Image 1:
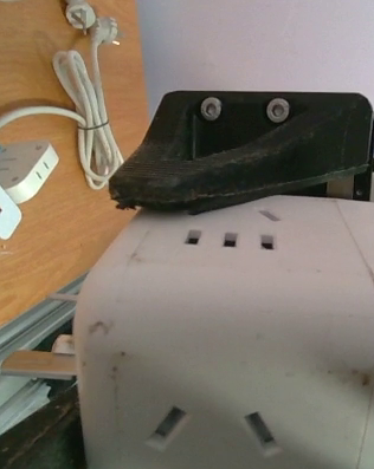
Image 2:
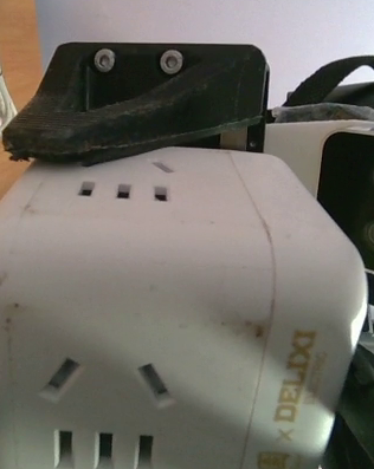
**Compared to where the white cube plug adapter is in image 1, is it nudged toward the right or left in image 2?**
left

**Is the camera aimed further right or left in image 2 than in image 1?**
right

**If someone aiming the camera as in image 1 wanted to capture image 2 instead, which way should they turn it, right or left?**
right

